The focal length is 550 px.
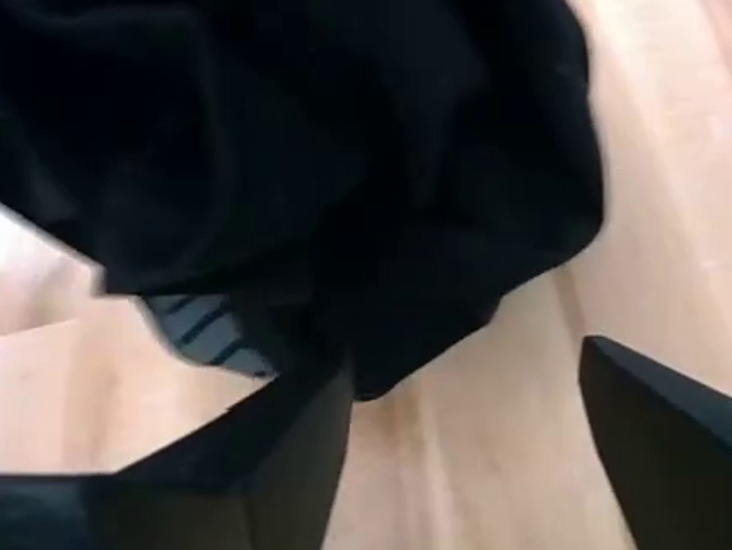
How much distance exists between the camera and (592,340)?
0.345ft

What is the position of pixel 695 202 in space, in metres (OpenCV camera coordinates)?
(0.106, -0.023, 0.168)

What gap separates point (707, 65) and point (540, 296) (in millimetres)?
109

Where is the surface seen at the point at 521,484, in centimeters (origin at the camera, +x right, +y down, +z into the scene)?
(4.3, 5.8, 14.9)

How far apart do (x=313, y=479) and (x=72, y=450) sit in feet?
0.498

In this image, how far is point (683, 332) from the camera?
0.499ft

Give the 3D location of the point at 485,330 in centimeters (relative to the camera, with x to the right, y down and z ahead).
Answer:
(3.8, 1.7, 17.1)

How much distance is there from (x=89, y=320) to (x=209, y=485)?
186 mm

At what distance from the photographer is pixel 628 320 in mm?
159

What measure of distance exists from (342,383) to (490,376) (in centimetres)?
8.2

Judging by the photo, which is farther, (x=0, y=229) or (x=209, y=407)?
(x=0, y=229)

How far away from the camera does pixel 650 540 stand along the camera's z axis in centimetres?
7.8

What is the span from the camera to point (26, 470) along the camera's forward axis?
19.9 cm

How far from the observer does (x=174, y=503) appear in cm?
4.5

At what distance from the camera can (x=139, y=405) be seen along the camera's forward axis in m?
0.197

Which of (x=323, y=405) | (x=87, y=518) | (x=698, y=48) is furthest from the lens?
(x=698, y=48)

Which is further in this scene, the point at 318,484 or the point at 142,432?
the point at 142,432

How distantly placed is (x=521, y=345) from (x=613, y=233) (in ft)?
0.159

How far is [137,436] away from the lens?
192mm

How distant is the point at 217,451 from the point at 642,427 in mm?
60

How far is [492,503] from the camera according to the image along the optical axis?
0.149 meters

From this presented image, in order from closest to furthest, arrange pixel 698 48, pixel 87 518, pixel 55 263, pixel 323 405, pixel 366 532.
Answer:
pixel 87 518 → pixel 323 405 → pixel 366 532 → pixel 698 48 → pixel 55 263

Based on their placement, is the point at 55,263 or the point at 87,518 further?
the point at 55,263
